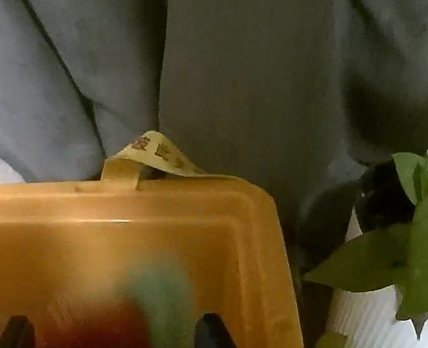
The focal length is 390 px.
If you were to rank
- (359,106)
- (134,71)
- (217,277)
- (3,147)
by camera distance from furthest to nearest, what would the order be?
(3,147) > (359,106) > (134,71) > (217,277)

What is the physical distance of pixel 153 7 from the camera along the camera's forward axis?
0.776 feet

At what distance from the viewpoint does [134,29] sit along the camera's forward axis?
234mm

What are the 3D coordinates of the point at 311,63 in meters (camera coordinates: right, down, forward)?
(0.056, -0.060, 0.206)

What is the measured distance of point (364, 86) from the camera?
0.287 meters

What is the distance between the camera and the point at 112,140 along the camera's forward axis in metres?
0.278

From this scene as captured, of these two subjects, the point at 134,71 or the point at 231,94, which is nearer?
the point at 231,94

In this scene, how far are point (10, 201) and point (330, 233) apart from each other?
0.794 ft

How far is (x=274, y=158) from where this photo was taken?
24.1 centimetres

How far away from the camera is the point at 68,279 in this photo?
0.225m

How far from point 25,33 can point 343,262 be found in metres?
0.212

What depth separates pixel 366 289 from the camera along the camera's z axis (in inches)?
4.35

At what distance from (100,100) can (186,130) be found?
7.0cm

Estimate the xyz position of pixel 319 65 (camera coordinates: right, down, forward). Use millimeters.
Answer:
(61, -61, 209)

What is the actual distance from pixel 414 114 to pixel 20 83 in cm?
28.2

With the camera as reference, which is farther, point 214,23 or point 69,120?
point 69,120

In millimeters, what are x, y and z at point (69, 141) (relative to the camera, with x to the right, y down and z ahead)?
(-101, -24, 263)

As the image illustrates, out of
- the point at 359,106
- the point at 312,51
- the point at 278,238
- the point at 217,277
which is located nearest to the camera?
the point at 278,238

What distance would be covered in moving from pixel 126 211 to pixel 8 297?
4.61 inches

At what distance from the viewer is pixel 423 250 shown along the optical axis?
3.76 inches

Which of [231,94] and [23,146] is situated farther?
[23,146]

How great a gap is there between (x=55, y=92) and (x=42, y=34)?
40 mm

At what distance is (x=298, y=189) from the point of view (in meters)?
0.263
